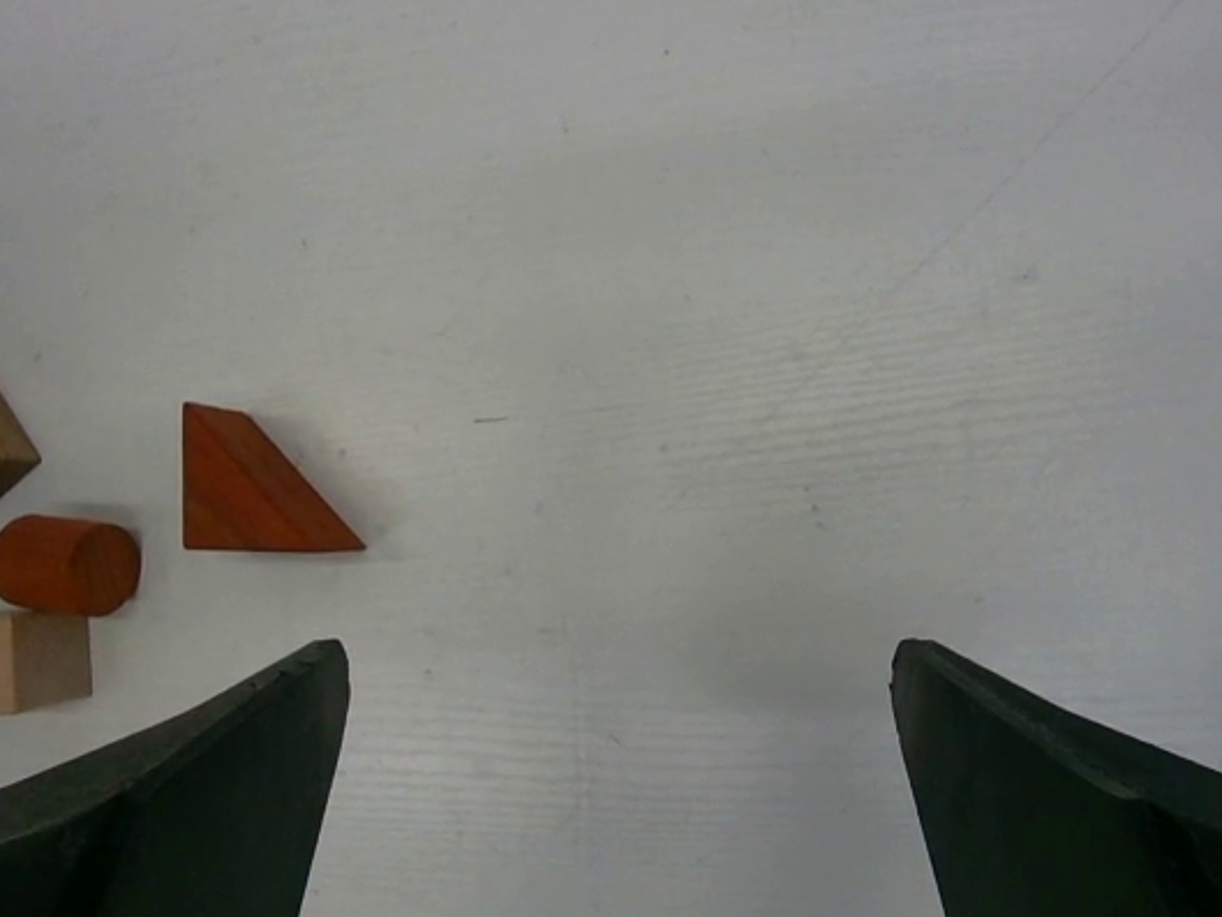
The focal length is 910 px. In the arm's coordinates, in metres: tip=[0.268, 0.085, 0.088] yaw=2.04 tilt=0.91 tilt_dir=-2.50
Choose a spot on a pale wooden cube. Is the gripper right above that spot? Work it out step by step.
Pale wooden cube: pixel (10, 661)
Going straight down, the gripper lands at: (709, 605)
Error right in the picture ≈ -0.200 m
Error up in the picture ≈ -0.018 m
Picture right, in the arm's axes = (cos(yaw), sin(yaw)) = (cos(2.04), sin(2.04)) = (-0.452, 0.892)
Picture up, in the arm's axes = (-sin(yaw), cos(yaw)) = (-0.892, -0.452)
Move = error right × picture right + error up × picture up = -0.200 × (-0.452, 0.892) + (-0.018) × (-0.892, -0.452) = (0.106, -0.170) m
Target = tip + move = (0.268, 0.085) + (0.106, -0.170) = (0.374, -0.085) m
Length of the move = √(0.106² + (-0.170)²) = 0.200 m
Lined up (within 0.02 m)? 0.200 ≥ 0.02, so no
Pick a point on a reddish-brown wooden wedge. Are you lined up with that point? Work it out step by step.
Reddish-brown wooden wedge: pixel (257, 486)
Going straight down, the gripper lands at: (709, 605)
Error right in the picture ≈ -0.121 m
Error up in the picture ≈ 0.032 m
Picture right, in the arm's axes = (cos(yaw), sin(yaw)) = (cos(2.04), sin(2.04)) = (-0.452, 0.892)
Picture up, in the arm's axes = (-sin(yaw), cos(yaw)) = (-0.892, -0.452)
Move = error right × picture right + error up × picture up = -0.121 × (-0.452, 0.892) + 0.032 × (-0.892, -0.452) = (0.026, -0.122) m
Target = tip + move = (0.268, 0.085) + (0.026, -0.122) = (0.294, -0.037) m
Length of the move = √(0.026² + (-0.122)²) = 0.125 m
Lined up (within 0.02 m)? 0.125 ≥ 0.02, so no
